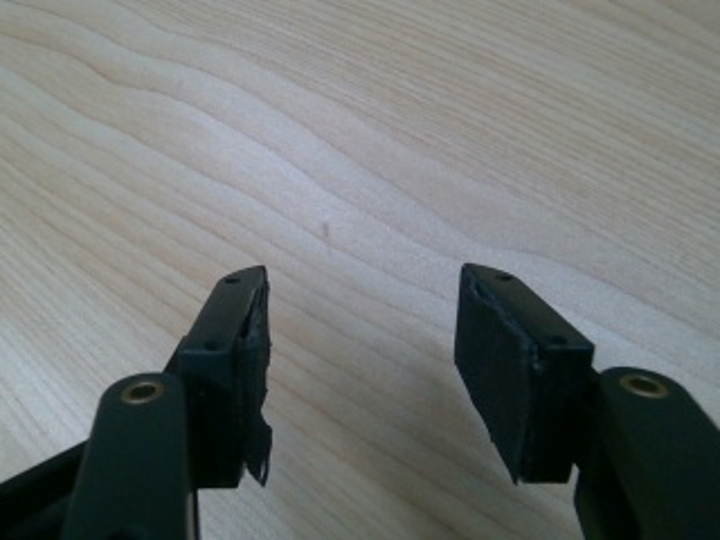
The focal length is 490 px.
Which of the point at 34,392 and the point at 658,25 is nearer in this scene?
the point at 34,392

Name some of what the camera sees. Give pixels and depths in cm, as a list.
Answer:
- bare counter [75,169]: 14.8 cm

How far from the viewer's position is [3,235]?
14.0cm

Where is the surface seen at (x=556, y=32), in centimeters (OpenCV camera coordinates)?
(6.3, -7.7, 16.2)

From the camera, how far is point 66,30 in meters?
0.17

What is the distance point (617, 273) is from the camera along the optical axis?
13.1 centimetres

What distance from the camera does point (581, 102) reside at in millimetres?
152

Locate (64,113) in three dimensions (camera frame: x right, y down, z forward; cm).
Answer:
(-10.0, -5.3, 15.7)

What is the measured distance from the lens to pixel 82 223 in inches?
5.53

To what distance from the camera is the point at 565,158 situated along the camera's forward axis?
145mm

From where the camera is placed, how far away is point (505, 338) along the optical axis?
7.8 cm

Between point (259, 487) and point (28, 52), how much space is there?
0.562ft

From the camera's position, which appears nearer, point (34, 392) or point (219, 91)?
point (34, 392)

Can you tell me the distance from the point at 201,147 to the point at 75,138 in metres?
0.04

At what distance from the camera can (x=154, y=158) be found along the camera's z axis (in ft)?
0.49

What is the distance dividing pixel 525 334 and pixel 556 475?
0.072 ft

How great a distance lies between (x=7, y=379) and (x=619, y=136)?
0.603ft

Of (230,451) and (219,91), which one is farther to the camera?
(219,91)
